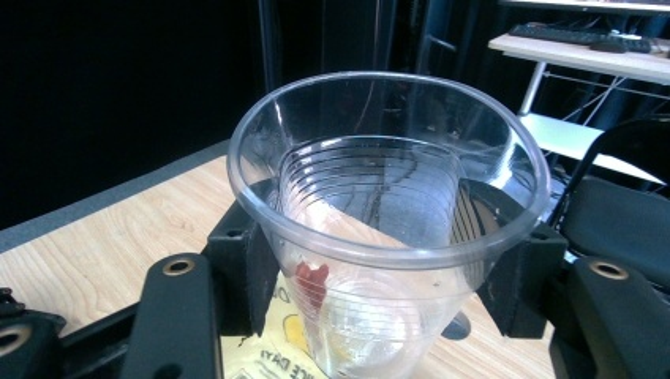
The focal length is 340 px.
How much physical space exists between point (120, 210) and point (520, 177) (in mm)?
649

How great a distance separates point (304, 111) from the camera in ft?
0.396

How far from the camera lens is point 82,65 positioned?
4.040 ft

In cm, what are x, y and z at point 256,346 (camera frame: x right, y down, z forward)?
(-8.0, 16.3, 35.5)

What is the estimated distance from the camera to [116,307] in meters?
0.429

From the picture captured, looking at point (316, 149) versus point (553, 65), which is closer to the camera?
point (316, 149)

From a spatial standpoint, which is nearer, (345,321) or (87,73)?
(345,321)

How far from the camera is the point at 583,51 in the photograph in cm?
114.0

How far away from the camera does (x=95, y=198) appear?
148.4 centimetres

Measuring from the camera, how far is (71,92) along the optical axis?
1.241 metres

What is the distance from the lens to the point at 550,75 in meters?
1.466

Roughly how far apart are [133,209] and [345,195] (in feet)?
1.828

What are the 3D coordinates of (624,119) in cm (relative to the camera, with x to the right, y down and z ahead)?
(125.7, -30.3, 147.4)

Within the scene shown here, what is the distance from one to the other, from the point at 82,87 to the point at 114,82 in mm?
105

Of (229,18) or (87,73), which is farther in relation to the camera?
(229,18)

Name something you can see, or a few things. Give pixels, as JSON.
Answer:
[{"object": "clear cup", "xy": [384, 229]}]

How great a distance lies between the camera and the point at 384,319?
7.8 centimetres

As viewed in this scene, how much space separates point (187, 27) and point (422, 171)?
156.7 cm
